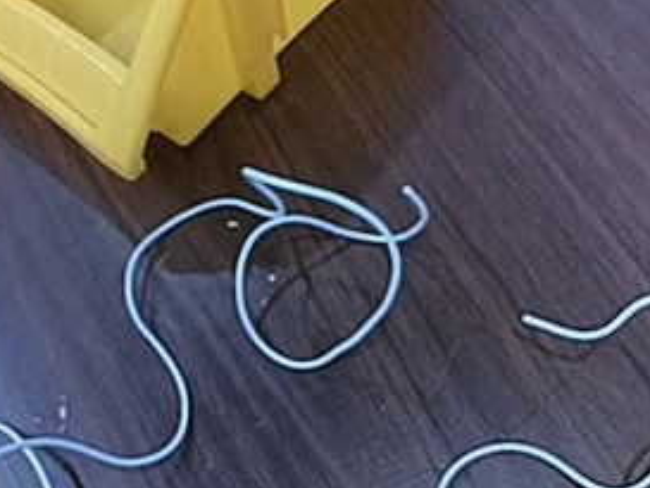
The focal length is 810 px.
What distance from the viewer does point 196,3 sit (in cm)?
20.2

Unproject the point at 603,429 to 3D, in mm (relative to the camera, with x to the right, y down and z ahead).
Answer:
(76, 50, 208)

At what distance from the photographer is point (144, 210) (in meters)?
0.249

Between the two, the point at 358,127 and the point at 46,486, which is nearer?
the point at 46,486

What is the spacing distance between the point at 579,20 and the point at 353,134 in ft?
0.309

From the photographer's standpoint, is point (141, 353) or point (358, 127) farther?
point (358, 127)

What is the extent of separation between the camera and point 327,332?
0.743ft

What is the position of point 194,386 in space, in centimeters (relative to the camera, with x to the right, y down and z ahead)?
(-3.7, 4.0, 22.2)

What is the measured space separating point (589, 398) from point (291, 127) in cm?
12.4

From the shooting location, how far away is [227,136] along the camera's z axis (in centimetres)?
25.8

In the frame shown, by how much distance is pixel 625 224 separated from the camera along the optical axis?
235 millimetres

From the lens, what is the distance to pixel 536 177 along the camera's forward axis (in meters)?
0.244

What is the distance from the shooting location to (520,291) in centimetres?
22.8

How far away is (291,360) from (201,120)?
0.082 m

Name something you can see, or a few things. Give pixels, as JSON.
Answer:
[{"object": "separate white strand", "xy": [172, 367]}]

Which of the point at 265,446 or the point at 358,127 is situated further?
the point at 358,127

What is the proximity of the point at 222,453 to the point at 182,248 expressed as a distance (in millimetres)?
64

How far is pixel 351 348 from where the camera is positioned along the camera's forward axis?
224mm
